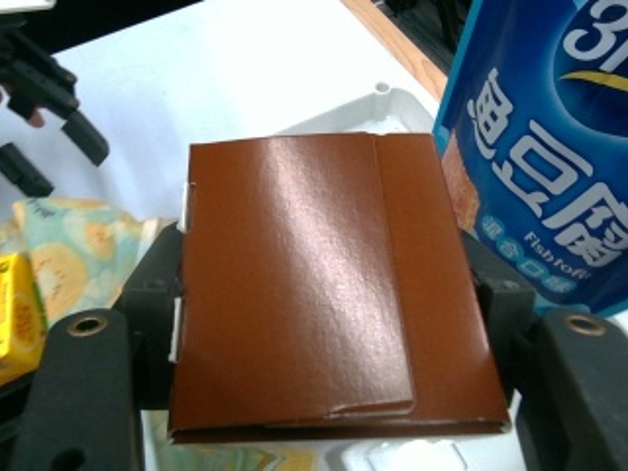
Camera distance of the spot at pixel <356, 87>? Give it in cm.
The camera is 44.8 centimetres from the spot at pixel <356, 87>.
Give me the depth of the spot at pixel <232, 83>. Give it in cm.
Close to 45.3 centimetres.
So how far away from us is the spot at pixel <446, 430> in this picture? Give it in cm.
About 7.0 centimetres.
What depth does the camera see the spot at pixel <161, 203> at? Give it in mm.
Around 384 millimetres.
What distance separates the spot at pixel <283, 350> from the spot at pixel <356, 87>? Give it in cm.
Looks like 41.6 centimetres.
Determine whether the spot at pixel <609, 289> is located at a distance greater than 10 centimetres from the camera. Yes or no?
yes
